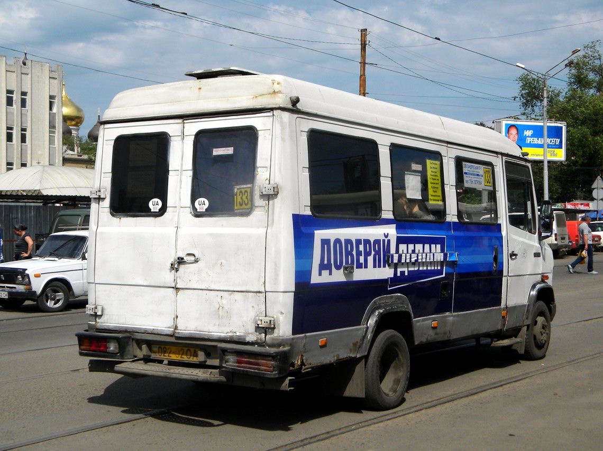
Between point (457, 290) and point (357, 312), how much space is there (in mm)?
1858

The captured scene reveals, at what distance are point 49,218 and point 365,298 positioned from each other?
2322 cm

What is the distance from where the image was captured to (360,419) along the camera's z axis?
611 centimetres

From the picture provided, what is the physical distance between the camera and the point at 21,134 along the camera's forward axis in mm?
62844

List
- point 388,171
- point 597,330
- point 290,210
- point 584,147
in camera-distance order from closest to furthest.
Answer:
1. point 290,210
2. point 388,171
3. point 597,330
4. point 584,147

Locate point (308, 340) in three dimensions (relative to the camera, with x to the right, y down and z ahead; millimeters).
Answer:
(51, 896, 5492)

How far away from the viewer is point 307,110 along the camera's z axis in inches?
223

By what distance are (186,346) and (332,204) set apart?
166 centimetres

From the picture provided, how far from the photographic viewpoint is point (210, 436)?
5.59m

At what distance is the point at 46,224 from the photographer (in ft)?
88.3

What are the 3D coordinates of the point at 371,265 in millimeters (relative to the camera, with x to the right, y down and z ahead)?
(610, 347, 6164)

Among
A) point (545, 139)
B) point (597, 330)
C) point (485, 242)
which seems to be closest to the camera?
point (485, 242)

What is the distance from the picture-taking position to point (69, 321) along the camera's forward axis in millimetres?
12977

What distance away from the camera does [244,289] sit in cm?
549

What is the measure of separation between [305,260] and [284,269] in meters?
0.23

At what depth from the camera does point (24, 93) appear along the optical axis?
204ft

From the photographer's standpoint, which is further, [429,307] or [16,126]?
[16,126]

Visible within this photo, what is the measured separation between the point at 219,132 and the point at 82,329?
7.14m

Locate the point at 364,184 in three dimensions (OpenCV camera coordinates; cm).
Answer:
(56, -36, 622)

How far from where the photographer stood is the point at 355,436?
560 cm

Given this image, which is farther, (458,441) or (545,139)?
(545,139)

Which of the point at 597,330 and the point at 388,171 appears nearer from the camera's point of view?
the point at 388,171

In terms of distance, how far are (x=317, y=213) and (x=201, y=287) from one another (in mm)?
1110
